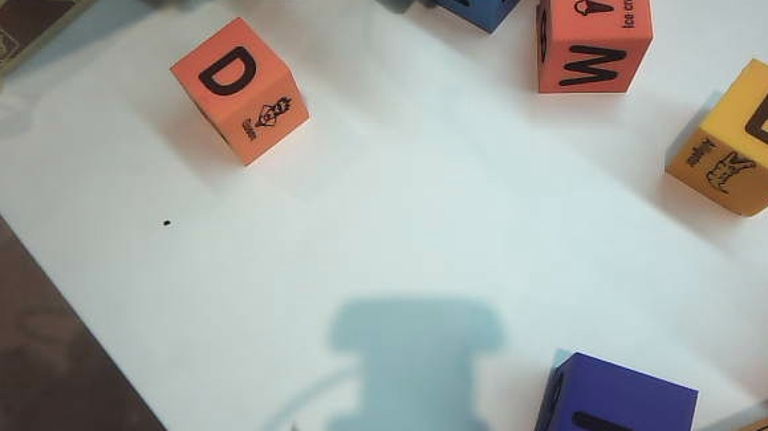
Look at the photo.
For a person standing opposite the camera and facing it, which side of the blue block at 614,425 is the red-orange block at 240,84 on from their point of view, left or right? right
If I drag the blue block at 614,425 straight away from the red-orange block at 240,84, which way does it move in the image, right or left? right
